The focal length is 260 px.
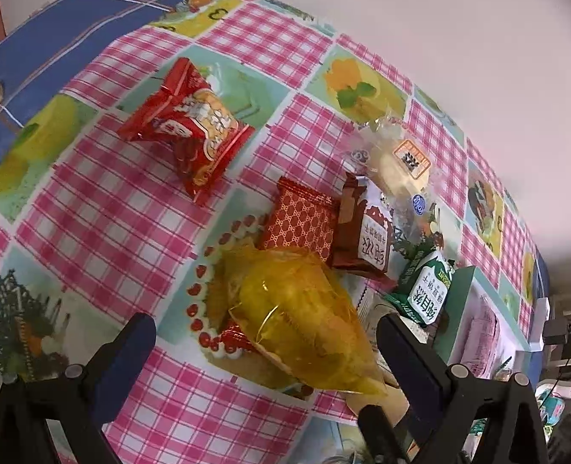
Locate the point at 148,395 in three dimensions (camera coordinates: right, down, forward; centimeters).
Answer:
(-8.1, 9.9, 12.1)

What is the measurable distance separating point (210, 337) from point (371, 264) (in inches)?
4.39

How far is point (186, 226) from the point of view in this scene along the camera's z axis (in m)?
0.159

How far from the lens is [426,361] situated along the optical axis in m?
0.070

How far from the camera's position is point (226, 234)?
16.7 centimetres

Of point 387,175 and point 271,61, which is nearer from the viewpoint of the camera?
point 387,175

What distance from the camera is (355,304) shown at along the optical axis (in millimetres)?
188

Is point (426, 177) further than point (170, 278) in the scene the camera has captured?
Yes

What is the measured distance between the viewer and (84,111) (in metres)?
0.148

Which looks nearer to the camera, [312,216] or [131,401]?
[131,401]

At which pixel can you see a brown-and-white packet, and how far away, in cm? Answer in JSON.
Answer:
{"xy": [364, 229], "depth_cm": 16.7}

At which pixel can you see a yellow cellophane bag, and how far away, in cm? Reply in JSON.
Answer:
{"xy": [300, 319], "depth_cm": 11.5}

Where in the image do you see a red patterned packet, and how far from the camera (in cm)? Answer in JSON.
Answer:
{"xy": [300, 220], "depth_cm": 17.5}

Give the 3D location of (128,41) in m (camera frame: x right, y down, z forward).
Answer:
(-0.155, -0.199, 0.179)

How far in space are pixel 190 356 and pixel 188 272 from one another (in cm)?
5.3

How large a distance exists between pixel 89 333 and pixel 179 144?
0.128 meters

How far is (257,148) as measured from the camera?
0.194 metres

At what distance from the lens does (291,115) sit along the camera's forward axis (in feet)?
0.706

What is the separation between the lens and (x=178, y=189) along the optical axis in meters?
0.163
